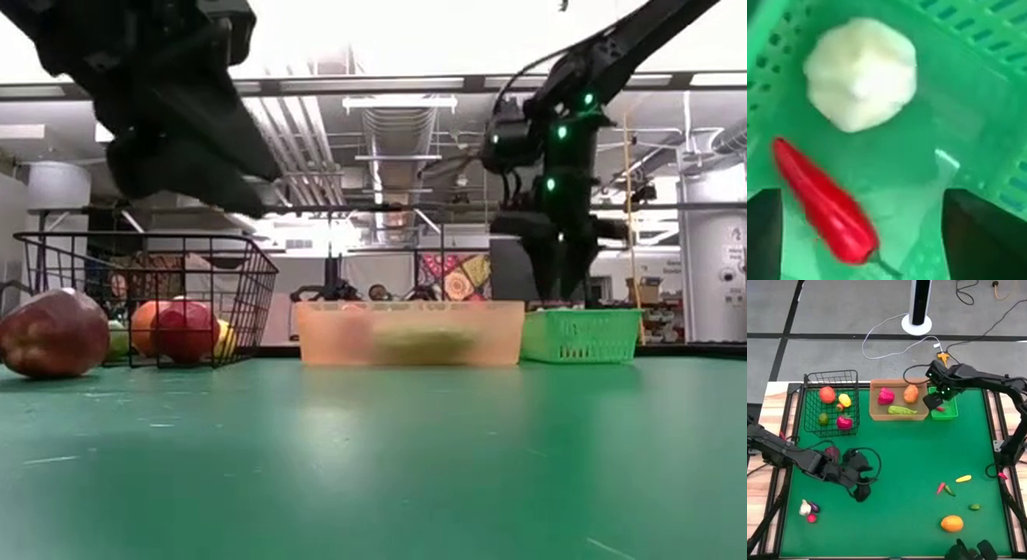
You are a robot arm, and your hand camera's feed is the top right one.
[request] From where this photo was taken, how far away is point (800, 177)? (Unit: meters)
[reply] 0.170 meters
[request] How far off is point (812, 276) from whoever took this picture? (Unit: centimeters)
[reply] 18.5 centimeters
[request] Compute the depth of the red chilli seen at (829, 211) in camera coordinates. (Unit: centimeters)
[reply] 17.0 centimeters
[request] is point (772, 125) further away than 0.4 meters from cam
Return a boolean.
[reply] false
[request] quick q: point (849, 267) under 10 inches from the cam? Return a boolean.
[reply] true
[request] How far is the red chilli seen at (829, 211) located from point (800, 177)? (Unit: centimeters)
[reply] 1.5 centimeters
